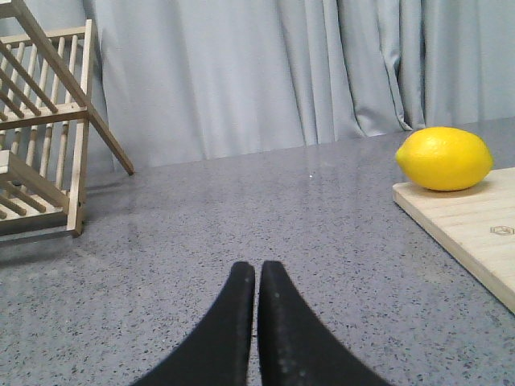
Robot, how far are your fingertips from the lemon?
The lemon is 0.32m away.
